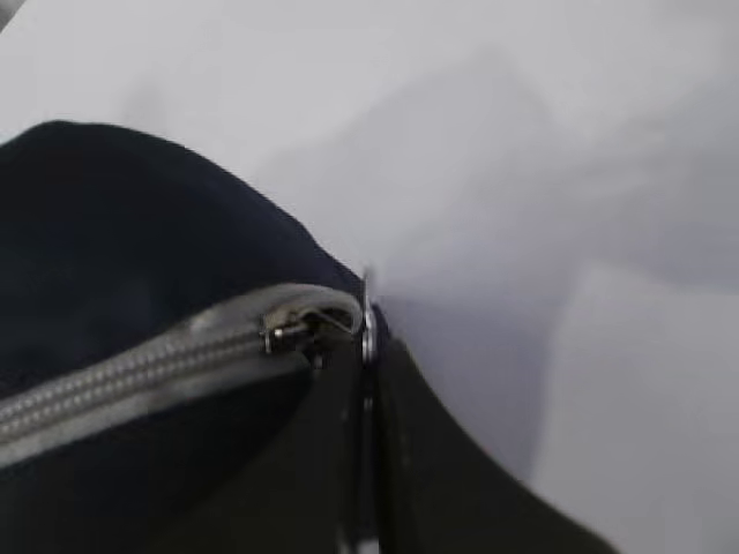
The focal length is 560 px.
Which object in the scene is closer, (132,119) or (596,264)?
(596,264)

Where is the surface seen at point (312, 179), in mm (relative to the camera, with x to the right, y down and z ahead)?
(-38, -50, 367)

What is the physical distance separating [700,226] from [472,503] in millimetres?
241

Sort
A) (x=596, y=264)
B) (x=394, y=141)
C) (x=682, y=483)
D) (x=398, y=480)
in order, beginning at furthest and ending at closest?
(x=394, y=141) > (x=596, y=264) > (x=682, y=483) > (x=398, y=480)

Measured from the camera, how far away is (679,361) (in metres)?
0.239

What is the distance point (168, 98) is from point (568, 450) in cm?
39.5

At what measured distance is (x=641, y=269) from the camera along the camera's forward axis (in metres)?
0.260

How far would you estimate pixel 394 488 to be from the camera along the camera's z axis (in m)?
0.073

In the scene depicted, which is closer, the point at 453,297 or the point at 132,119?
the point at 453,297

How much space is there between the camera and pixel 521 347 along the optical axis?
0.267 m

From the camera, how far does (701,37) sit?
0.975 feet

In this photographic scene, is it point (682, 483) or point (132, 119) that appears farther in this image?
point (132, 119)

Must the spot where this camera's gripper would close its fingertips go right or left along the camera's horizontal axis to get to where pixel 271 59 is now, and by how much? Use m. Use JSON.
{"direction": "left", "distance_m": 0.074}

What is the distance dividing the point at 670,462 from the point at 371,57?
0.974 feet

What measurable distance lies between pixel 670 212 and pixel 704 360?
0.070 m

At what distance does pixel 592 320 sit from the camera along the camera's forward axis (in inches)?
10.22

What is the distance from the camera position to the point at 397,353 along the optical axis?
0.107 m

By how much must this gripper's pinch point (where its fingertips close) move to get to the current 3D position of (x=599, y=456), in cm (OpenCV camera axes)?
(9.5, 5.7, 11.5)

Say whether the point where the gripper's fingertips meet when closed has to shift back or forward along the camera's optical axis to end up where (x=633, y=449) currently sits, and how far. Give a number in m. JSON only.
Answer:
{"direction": "forward", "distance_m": 0.111}

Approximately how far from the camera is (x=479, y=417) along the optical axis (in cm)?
26.1

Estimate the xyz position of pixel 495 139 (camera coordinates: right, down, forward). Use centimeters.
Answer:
(7.0, -6.6, 32.2)

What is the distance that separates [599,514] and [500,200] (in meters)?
0.155

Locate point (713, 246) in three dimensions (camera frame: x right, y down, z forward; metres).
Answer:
(0.151, -0.004, 0.253)

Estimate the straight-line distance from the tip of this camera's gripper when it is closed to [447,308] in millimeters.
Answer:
174

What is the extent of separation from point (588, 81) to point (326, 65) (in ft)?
0.594

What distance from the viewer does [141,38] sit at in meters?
0.519

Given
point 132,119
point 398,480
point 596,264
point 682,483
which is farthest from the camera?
point 132,119
